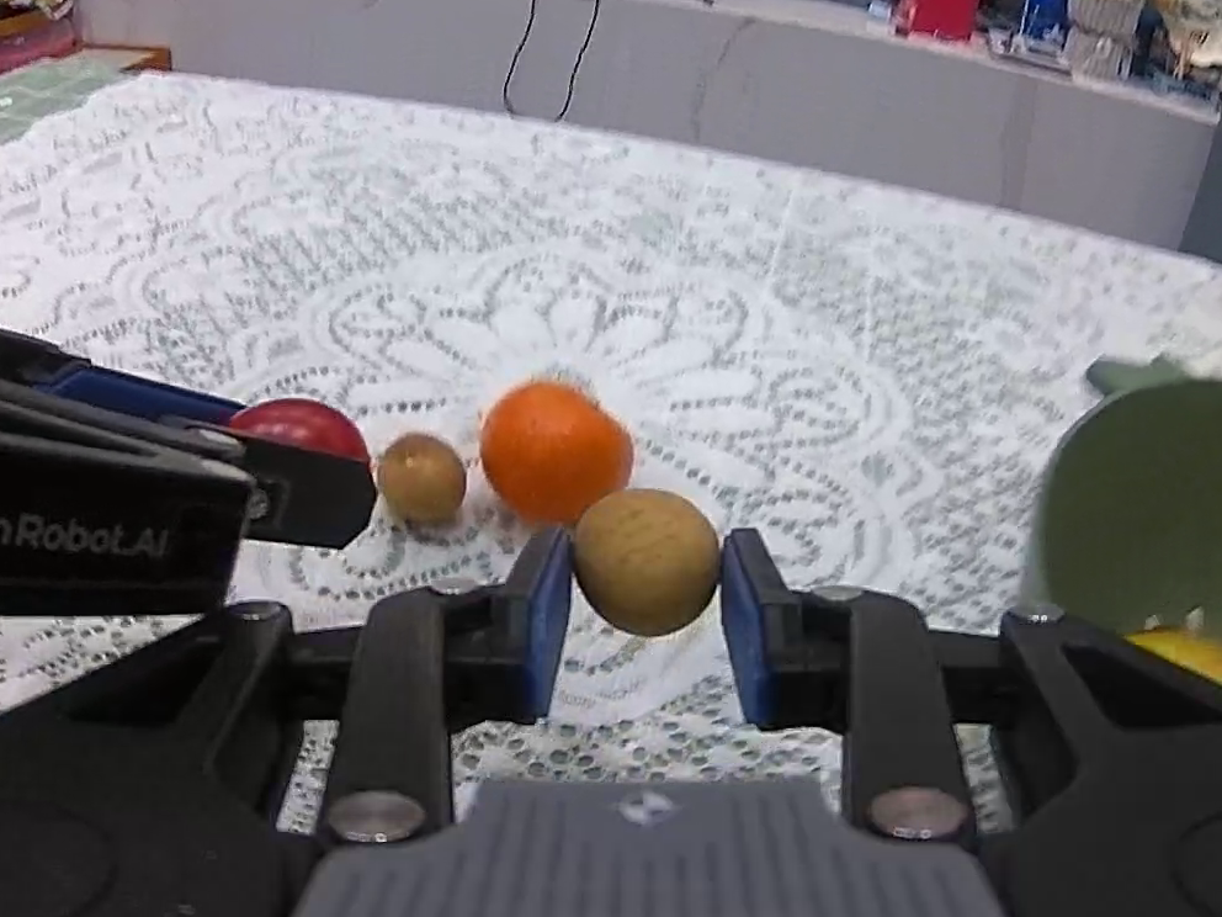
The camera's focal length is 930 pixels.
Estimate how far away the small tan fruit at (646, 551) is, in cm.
14.6
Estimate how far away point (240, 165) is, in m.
0.496
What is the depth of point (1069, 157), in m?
1.478
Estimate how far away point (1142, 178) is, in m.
1.454
